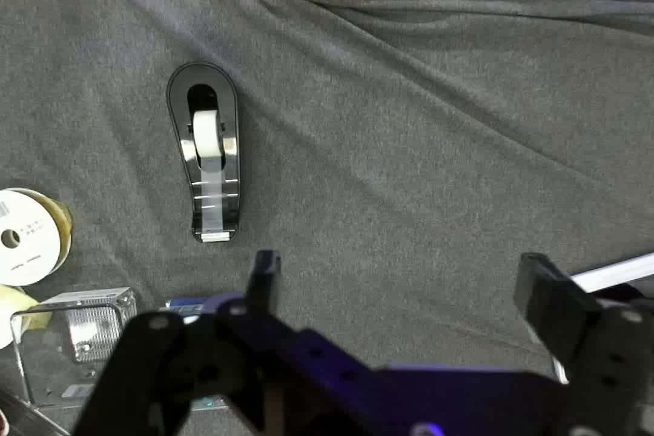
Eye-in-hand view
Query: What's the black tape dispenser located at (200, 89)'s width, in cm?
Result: 5.3 centimetres, roughly.
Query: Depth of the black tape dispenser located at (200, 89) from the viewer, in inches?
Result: Looks like 16.1 inches.
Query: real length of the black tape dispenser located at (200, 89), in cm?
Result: Roughly 16.3 centimetres.
